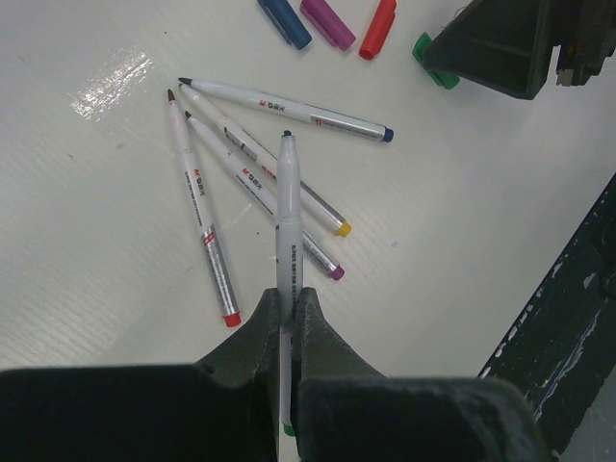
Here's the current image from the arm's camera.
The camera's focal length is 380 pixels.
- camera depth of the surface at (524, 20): 7.5 inches
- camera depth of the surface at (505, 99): 11.5 inches
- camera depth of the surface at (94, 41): 7.5 inches
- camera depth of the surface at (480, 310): 11.3 inches
